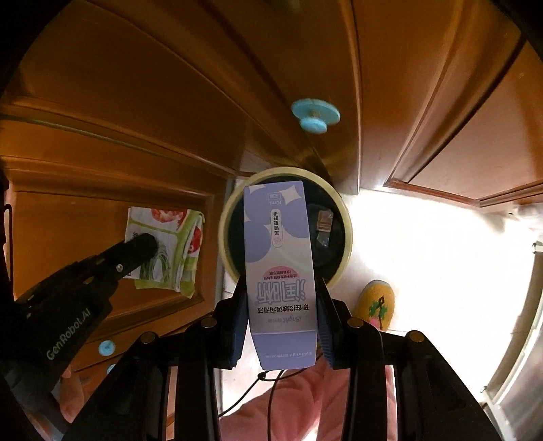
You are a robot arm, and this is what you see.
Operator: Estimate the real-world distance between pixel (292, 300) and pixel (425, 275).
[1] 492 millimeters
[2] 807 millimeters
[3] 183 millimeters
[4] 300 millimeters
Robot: [1]
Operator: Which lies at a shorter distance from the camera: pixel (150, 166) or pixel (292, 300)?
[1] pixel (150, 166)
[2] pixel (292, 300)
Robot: [2]
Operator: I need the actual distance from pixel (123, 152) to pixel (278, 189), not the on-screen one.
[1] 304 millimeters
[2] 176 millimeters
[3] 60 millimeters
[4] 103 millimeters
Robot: [1]
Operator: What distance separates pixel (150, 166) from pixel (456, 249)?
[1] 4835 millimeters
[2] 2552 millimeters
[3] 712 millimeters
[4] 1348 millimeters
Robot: [3]
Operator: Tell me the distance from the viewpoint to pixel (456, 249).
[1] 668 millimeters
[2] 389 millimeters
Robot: [2]
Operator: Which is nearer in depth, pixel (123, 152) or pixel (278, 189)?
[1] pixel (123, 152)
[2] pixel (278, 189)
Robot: [2]
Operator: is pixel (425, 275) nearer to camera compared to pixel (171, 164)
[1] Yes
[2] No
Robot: [2]
